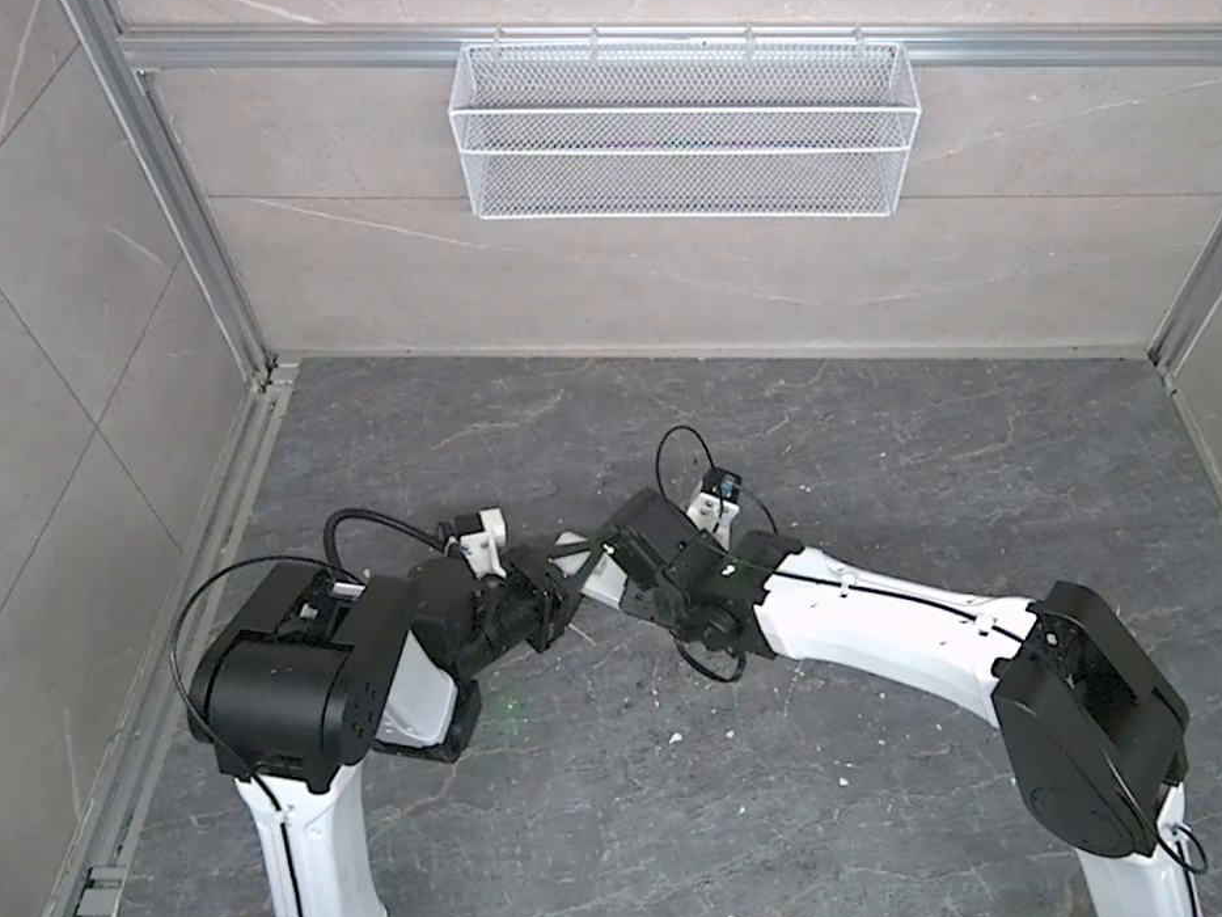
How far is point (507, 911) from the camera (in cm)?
81.7
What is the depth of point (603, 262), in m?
1.156
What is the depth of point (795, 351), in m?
1.245
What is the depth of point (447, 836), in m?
0.854
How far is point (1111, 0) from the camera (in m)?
0.913
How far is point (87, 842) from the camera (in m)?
0.900
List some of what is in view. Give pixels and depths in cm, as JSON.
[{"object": "white wire mesh basket", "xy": [802, 138], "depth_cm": 90.2}]
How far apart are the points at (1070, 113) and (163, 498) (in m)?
1.064
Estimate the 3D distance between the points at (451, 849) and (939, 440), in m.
0.702
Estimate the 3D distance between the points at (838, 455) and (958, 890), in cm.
48.2
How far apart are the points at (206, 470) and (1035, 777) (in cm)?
101.3
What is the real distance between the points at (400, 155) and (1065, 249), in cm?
78.2
